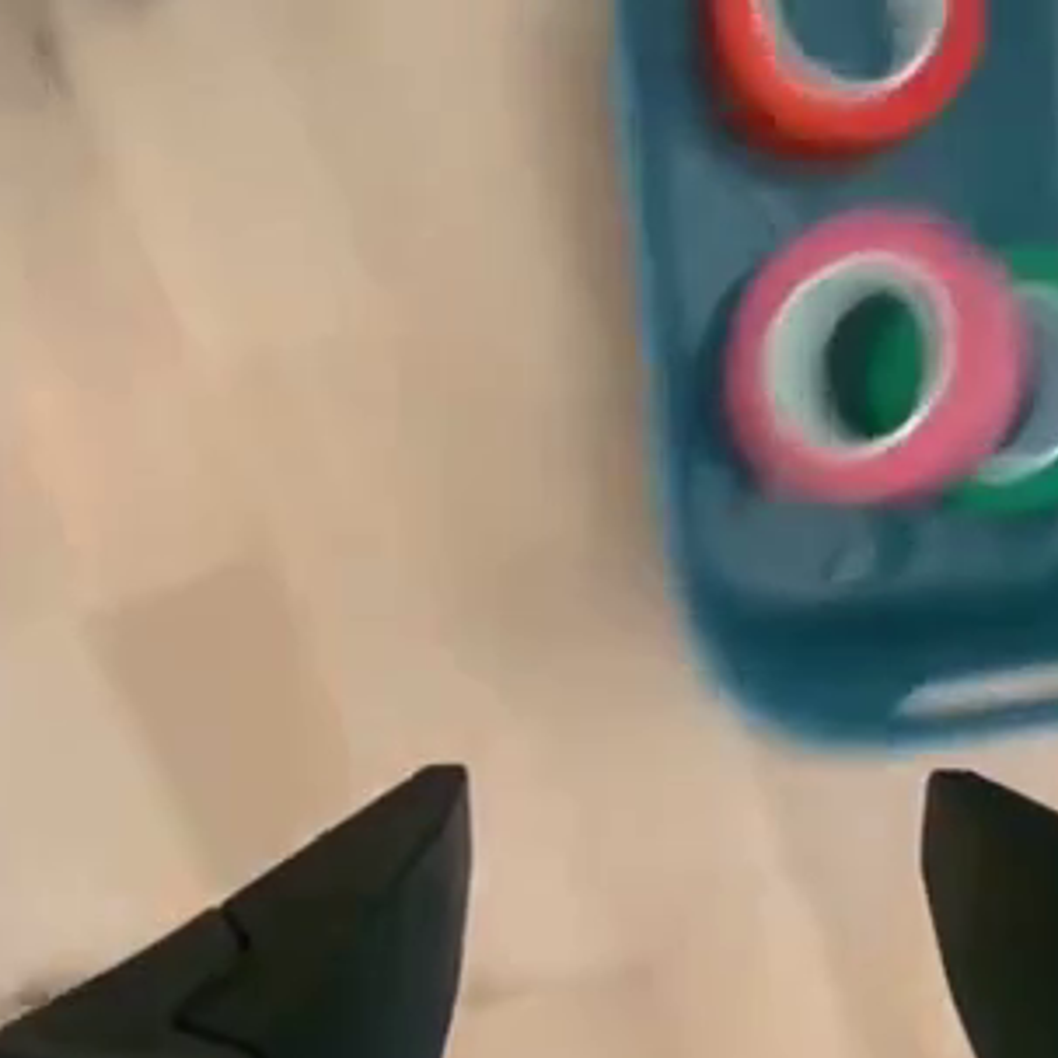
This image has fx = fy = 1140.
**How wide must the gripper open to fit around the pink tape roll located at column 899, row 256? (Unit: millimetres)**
64 millimetres

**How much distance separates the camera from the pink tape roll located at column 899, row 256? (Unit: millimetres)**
238 millimetres

